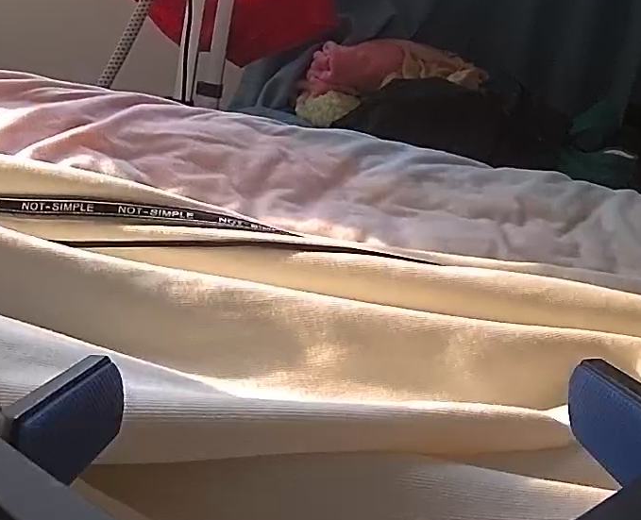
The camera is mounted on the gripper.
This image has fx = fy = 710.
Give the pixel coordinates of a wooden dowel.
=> There isn't a wooden dowel in this view.
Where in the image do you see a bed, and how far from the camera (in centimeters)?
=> (x=531, y=199), 60.9 cm
